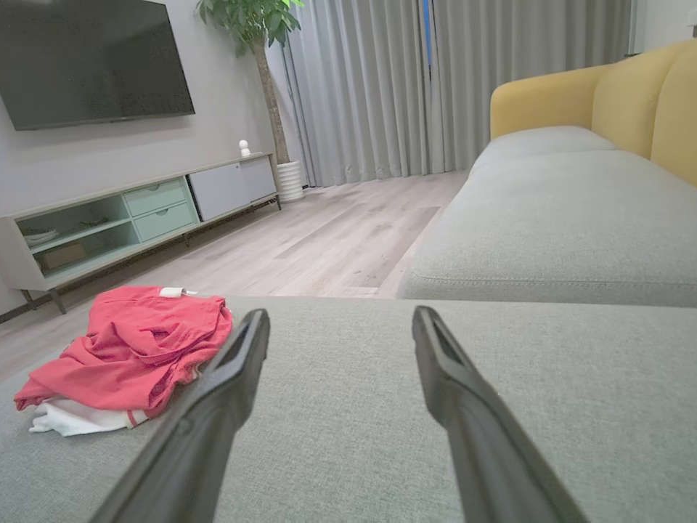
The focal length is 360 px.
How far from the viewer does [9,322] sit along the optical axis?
66.73 inches

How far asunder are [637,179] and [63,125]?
8.055ft

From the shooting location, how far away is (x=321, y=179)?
4.058m

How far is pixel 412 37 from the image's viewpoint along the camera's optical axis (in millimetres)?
3267

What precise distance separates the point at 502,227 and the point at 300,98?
3.639m

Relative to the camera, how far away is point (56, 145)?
1911 mm

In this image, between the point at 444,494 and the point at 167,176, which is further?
the point at 167,176

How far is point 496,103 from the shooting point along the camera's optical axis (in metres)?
2.513

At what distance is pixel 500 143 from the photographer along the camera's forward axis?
207.8cm

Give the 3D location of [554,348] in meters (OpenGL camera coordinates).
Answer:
(0.172, -0.073, -0.299)

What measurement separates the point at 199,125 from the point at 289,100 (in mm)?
1358

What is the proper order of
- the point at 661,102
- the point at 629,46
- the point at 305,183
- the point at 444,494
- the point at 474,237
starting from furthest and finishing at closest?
the point at 305,183, the point at 629,46, the point at 661,102, the point at 474,237, the point at 444,494

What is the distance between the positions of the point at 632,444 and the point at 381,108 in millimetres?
3726

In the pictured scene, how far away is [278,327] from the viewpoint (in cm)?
41.8

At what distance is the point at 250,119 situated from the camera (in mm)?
3291

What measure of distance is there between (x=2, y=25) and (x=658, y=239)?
2.581 metres

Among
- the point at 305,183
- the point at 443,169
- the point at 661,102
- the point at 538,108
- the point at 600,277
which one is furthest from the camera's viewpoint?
the point at 305,183

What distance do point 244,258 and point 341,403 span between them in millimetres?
1833

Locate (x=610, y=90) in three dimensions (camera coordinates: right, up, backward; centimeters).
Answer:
(125.9, 82.2, -178.9)

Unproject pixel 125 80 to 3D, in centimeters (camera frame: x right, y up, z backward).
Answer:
(-135.1, 110.1, -218.3)

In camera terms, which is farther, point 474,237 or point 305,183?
point 305,183

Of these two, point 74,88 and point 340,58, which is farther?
point 340,58

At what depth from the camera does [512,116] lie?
246.6 centimetres
